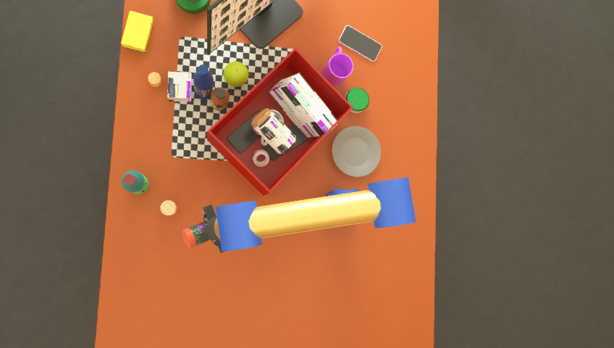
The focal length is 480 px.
Could you tell me how far apart the bottle at pixel x=203, y=83 and the can at pixel x=358, y=99 really are?
A: 19 cm B: 32 cm C: 92 cm D: 54 cm
D
Estimate how far from the lens the phone at pixel x=360, y=43 is.
A: 122 cm B: 172 cm
B
If you measured from the camera, would the surface at x=30, y=326 or the can at pixel x=358, y=99 be closer?
A: the surface at x=30, y=326 B: the can at pixel x=358, y=99
B
Guess how far the mug at pixel x=338, y=67 is from the lens.
A: 170 cm B: 103 cm
A
